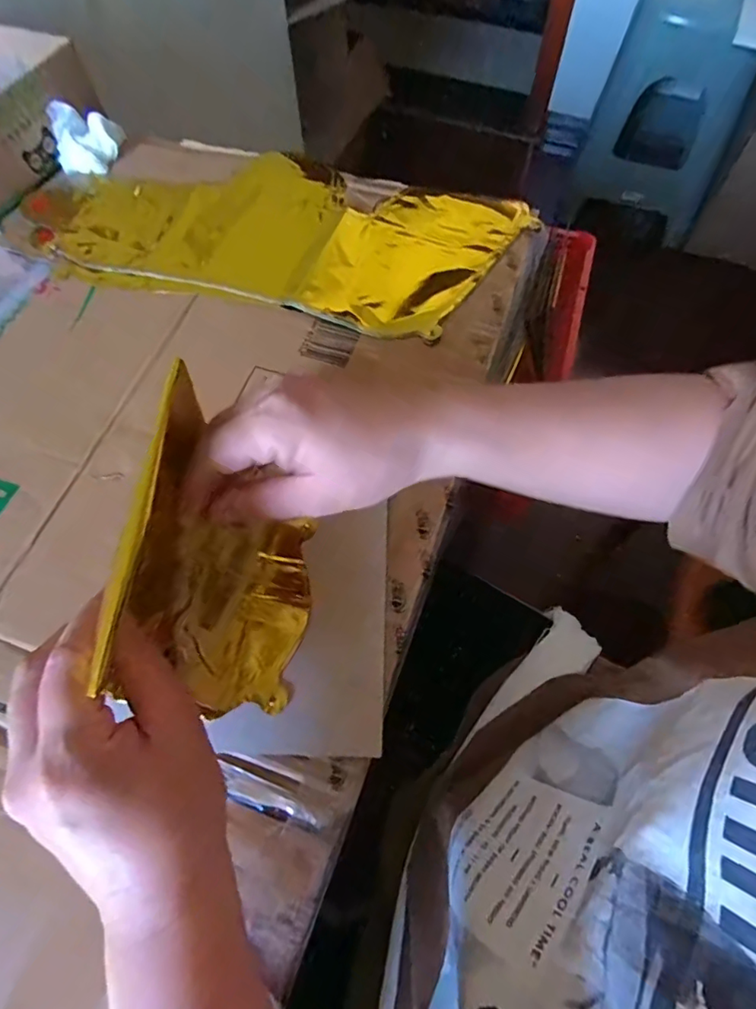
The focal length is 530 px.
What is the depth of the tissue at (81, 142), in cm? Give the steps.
Opposite edges: (53, 136), (126, 136)
Actual size ≈ 6.8 cm
Apparent size = 126 − 53 = 73 px
Distance from the camera = focal length × actual size ÷ apparent size = 530 × 6.8 ÷ 73 = 49.4 cm
